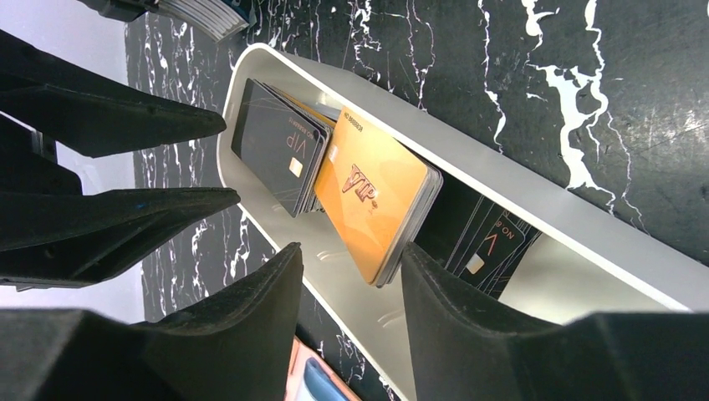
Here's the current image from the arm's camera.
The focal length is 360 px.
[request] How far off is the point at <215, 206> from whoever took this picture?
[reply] Close to 18.0 cm.
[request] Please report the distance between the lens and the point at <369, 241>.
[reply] It's about 16.3 cm away.
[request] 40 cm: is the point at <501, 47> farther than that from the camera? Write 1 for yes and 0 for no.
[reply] 0
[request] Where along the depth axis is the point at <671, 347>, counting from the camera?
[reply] Maybe 3.2 cm.
